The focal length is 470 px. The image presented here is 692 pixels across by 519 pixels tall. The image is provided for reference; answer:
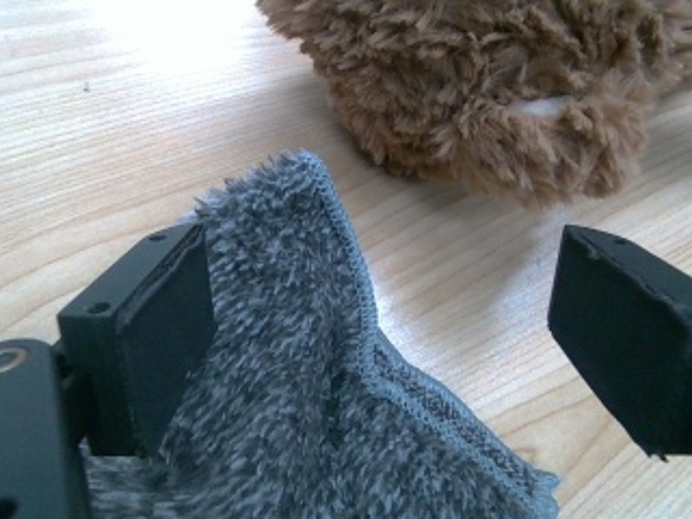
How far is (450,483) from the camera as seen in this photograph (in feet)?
0.34

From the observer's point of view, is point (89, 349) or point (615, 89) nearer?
point (89, 349)

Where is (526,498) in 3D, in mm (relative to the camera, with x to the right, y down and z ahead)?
(43, 57, 111)

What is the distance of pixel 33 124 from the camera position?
0.617 feet

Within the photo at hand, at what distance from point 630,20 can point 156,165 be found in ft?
0.54

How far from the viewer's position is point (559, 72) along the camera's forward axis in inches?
5.11

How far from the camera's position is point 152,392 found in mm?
75

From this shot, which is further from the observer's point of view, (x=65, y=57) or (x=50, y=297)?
(x=65, y=57)

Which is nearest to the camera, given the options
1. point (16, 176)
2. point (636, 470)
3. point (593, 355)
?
point (593, 355)

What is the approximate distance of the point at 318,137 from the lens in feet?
0.68

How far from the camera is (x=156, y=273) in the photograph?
80 millimetres

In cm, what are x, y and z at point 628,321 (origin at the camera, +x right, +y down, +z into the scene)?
(4.8, 1.1, 7.9)

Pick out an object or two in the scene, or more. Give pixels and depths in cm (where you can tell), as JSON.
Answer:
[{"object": "bear", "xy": [478, 87], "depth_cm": 13.6}, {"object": "cloth", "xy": [295, 357]}]

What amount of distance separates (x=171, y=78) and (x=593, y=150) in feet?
0.58

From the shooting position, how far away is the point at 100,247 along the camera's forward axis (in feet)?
0.54

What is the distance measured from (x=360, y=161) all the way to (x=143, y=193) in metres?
0.09

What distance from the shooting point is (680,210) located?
0.696 ft

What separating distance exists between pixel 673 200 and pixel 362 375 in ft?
0.60
